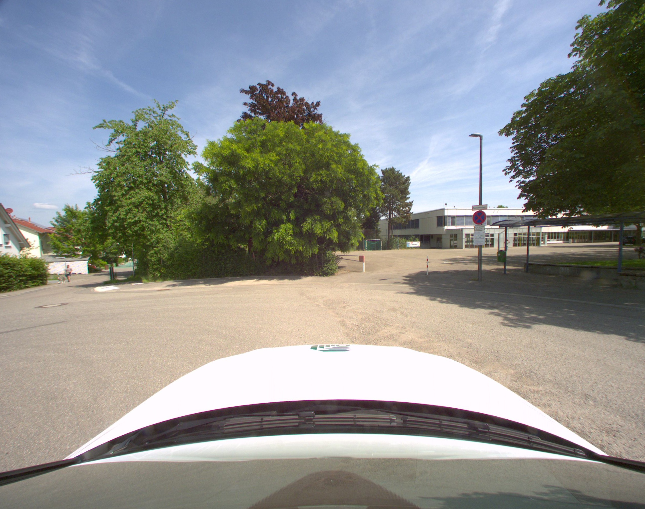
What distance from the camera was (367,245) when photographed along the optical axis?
159 ft

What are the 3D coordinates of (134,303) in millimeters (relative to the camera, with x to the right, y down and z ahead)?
(-6770, 1757, 8486)

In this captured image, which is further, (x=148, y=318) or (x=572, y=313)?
(x=148, y=318)

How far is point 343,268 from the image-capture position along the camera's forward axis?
1672 cm

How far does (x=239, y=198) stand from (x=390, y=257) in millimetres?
18456

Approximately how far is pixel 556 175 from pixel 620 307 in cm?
394

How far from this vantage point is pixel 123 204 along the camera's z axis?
14180 mm

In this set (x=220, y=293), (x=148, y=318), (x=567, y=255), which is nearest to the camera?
(x=148, y=318)

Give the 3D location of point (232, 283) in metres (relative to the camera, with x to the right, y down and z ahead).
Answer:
(-5.09, 1.62, 12.95)

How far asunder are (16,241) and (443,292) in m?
42.8

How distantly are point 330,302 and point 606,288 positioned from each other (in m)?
8.59

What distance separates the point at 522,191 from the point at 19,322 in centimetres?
1741

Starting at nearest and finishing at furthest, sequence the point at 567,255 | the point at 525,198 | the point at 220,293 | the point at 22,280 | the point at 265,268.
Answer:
the point at 220,293 < the point at 525,198 < the point at 265,268 < the point at 22,280 < the point at 567,255

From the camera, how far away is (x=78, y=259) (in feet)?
126

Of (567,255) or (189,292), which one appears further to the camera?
(567,255)

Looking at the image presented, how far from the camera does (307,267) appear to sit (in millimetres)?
14716

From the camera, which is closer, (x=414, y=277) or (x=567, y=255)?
(x=414, y=277)

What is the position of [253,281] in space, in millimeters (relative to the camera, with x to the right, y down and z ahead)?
(-4081, 1566, 13431)

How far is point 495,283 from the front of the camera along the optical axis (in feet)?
31.1

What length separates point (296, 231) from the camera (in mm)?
13362

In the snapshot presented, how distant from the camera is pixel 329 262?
47.9 ft

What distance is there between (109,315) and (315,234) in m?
9.12

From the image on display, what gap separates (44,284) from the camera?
21776mm
